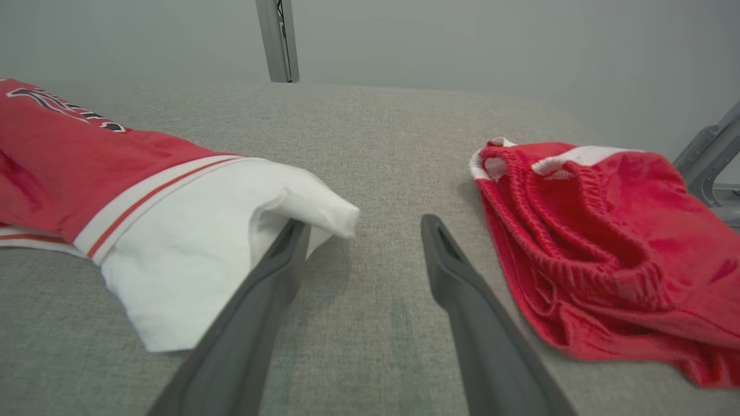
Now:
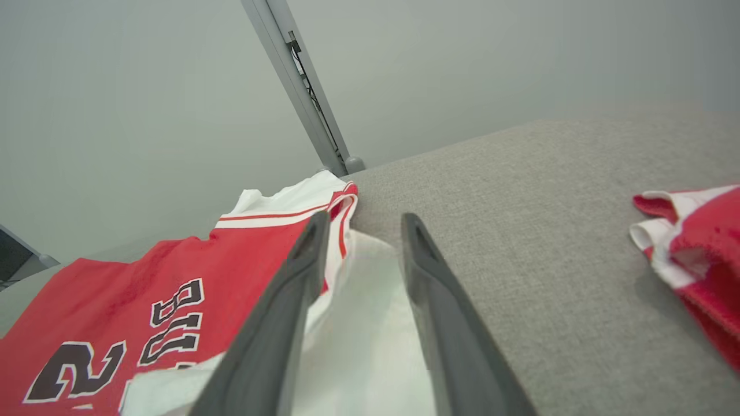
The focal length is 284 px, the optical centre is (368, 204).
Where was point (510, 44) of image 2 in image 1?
[469, 30]
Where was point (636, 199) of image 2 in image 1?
[488, 143]
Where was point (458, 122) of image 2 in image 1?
[406, 86]
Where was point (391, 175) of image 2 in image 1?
[327, 89]
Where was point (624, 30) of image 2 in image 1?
[557, 56]
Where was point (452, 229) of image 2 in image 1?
[357, 130]
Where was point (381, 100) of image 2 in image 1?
[344, 37]
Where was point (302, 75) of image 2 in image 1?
out of view
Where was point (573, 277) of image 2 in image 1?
[424, 173]
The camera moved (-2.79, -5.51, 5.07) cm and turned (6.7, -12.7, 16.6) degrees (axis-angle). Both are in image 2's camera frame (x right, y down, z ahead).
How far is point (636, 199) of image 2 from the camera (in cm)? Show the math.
Match in image 1: (488, 143)
Lens distortion: too large to triangulate
Depth by eye ≈ 16.6 cm
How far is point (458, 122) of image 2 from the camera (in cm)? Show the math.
Match in image 1: (406, 86)
Lens distortion: small
Corrected for the turn = (406, 86) rotated by (-6.7, 12.7, -16.6) degrees = (438, 104)
Disparity in x = 438 − 458 = -20 px
Pixels from centre = 438 − 368 = 70 px
Depth = (focal length × move right − pixels from centre × move ahead) / disparity = (284 × (-2.79) − 70 × 5.07) / (-20) = (-792.36 − 354.9) / (-20) = -1147.26 / (-20) = 57.4 cm
